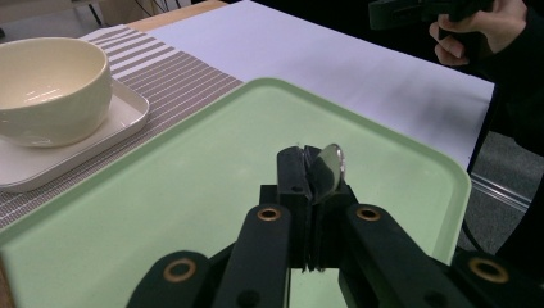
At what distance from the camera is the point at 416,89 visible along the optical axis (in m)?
0.400

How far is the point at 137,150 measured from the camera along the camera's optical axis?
0.257 metres

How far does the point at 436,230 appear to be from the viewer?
235 millimetres

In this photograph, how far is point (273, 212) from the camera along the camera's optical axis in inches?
2.90

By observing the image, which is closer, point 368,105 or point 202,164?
point 202,164

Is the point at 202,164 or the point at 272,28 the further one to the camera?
the point at 272,28

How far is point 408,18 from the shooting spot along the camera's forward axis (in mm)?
251

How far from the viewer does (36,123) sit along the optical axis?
8.63 inches

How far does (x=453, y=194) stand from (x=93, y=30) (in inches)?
83.29

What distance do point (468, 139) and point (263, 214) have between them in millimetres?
351

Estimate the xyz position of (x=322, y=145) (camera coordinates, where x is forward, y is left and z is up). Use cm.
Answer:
(29.8, -5.3, 0.9)

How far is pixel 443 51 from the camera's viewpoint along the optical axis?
0.302 m

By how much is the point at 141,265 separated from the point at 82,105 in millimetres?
144

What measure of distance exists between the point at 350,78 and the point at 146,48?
31.0 cm

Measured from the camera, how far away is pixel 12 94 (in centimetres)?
26.7

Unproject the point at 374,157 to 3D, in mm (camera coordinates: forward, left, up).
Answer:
(291, -106, -3)

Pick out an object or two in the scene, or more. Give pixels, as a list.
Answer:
- shiny spoon bowl (331, 168)
